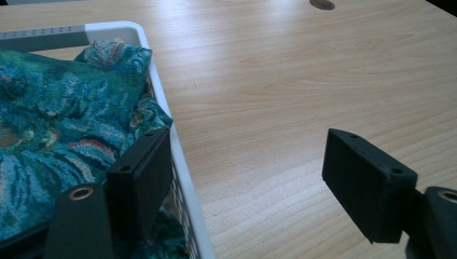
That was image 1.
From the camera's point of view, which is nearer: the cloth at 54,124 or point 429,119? The cloth at 54,124.
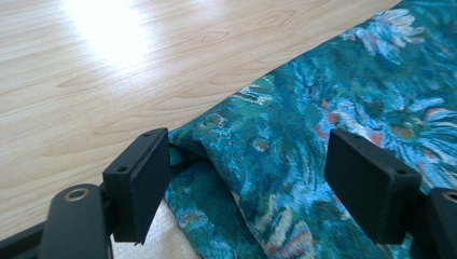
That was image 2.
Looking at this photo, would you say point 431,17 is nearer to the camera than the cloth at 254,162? No.
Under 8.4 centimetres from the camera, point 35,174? No.
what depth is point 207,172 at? 14.7 centimetres.
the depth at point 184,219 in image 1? 12.0 centimetres.
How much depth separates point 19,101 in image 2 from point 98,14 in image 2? 6.9 centimetres.
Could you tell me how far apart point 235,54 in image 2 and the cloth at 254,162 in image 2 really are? 13.1 centimetres.
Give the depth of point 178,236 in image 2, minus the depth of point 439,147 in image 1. -12.4 centimetres.
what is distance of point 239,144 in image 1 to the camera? 22.8 centimetres.
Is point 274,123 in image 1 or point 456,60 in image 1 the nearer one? Point 274,123 in image 1.
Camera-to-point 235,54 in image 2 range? 21.9 centimetres.
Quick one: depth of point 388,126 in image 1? 26.1 centimetres.
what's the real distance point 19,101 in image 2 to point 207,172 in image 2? 14.4 centimetres.
